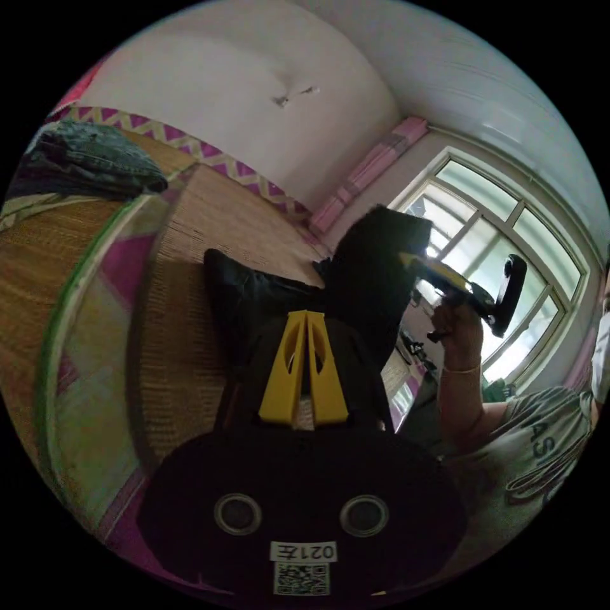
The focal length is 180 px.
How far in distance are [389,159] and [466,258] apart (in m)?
1.39

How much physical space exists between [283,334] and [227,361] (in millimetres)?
153

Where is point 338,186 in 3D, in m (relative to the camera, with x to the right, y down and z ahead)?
(0.380, -1.536, 1.895)

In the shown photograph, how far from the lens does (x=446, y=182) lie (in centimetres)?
130.9

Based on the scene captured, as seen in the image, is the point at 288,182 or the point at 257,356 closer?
the point at 257,356

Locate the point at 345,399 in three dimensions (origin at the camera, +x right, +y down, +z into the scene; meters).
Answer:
(0.015, 0.036, 0.068)

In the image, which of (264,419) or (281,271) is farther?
(281,271)

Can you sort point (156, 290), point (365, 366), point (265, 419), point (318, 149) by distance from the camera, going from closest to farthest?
point (265, 419)
point (365, 366)
point (156, 290)
point (318, 149)

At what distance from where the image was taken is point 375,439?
0.156 feet

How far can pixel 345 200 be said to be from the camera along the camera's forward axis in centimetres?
181.7

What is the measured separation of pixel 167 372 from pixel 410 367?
1008 mm

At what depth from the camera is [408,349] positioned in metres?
1.09

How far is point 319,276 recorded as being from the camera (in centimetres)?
82.4

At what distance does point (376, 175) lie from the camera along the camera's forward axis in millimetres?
1655

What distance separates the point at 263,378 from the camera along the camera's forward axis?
0.247 feet

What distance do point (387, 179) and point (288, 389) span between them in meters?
2.33

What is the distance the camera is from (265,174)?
5.067 ft

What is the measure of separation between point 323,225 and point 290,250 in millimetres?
1392

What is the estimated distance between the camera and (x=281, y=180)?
5.427ft

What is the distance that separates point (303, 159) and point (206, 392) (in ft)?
7.28

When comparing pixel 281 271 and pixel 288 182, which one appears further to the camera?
pixel 288 182

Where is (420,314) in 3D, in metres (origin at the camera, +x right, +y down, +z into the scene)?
(0.949, 0.026, 1.345)

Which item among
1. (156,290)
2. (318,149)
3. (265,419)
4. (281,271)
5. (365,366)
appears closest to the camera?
(265,419)
